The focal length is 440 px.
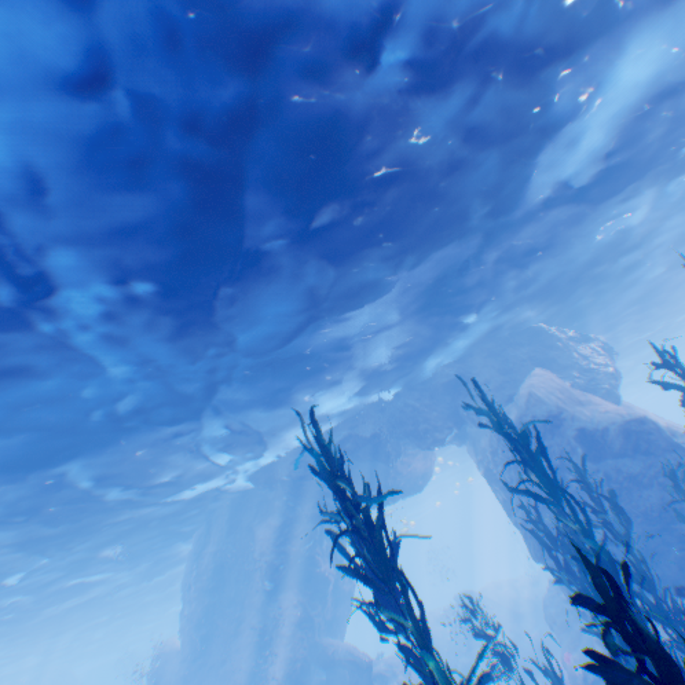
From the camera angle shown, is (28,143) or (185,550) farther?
(185,550)

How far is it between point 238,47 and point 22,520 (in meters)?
16.9

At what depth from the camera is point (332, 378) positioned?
1569cm

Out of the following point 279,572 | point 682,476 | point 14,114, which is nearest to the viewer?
point 14,114

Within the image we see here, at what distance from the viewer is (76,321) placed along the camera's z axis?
8879 millimetres

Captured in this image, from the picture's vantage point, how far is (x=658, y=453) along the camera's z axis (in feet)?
40.0

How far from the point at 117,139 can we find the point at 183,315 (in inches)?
170

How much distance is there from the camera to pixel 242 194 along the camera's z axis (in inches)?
306

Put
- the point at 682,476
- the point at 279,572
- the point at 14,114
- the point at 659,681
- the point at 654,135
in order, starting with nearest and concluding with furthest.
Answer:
the point at 659,681
the point at 14,114
the point at 682,476
the point at 654,135
the point at 279,572

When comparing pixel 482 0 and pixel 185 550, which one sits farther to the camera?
pixel 185 550

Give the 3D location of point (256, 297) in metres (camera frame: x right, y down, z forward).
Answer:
(-1.98, -1.07, 10.32)

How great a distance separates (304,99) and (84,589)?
30.6 metres

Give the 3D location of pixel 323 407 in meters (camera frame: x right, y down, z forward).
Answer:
(-0.69, 2.54, 17.66)

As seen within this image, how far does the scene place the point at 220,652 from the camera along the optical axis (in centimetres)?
2293

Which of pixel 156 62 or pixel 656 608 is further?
pixel 656 608

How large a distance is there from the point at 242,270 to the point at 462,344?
11024 millimetres

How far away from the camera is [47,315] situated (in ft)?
27.9

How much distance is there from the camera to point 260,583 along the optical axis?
21494mm

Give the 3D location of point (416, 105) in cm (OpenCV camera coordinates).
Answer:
(130, -417, 747)

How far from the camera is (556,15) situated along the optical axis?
22.9 feet

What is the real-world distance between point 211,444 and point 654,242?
18599 mm

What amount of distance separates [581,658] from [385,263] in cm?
1647

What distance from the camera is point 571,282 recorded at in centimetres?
1668
